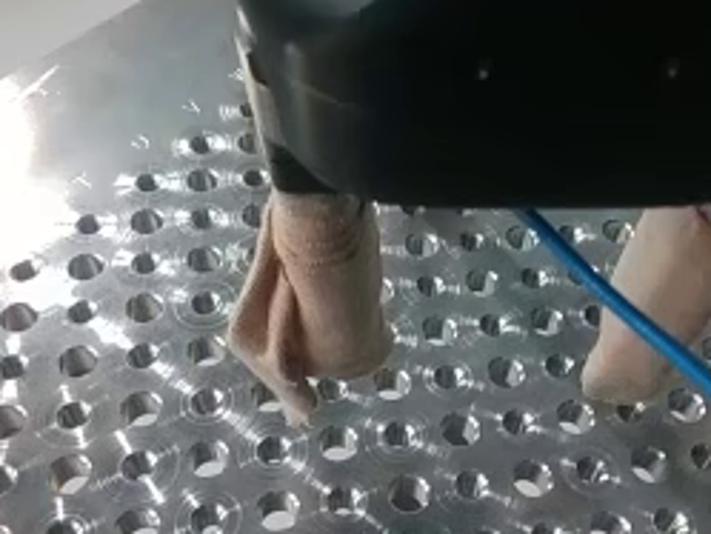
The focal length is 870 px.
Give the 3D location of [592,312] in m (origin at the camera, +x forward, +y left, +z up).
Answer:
(0.224, -0.063, -0.012)

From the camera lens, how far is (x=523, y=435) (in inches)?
7.85

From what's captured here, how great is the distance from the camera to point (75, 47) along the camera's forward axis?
11.11 inches

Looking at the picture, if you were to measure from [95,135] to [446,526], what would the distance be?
0.15m

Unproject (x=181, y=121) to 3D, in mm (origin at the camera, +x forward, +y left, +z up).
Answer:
(263, 50, 43)

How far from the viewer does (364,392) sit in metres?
0.21

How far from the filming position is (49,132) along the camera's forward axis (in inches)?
10.17

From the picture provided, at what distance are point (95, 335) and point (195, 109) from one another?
8.2 cm

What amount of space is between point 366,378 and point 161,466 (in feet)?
0.16

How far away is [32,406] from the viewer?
0.20 m

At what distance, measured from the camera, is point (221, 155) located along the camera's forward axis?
0.26 meters

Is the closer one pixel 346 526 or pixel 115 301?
pixel 346 526

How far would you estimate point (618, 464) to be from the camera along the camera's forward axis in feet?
0.64

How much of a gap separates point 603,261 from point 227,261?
0.333 feet

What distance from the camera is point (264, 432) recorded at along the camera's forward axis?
199 mm

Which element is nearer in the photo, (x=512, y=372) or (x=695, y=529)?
(x=695, y=529)

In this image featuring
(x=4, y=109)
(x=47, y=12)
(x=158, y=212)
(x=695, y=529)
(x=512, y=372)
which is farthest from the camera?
(x=47, y=12)

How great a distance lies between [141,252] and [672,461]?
14.2 cm

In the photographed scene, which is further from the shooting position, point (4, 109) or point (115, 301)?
point (4, 109)

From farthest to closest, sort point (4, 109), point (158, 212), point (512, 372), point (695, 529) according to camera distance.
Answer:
point (4, 109) > point (158, 212) > point (512, 372) > point (695, 529)

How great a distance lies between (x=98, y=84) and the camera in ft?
0.89

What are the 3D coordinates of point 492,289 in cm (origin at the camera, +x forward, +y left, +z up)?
(22.8, -3.6, -0.6)

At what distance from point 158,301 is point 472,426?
8.4cm
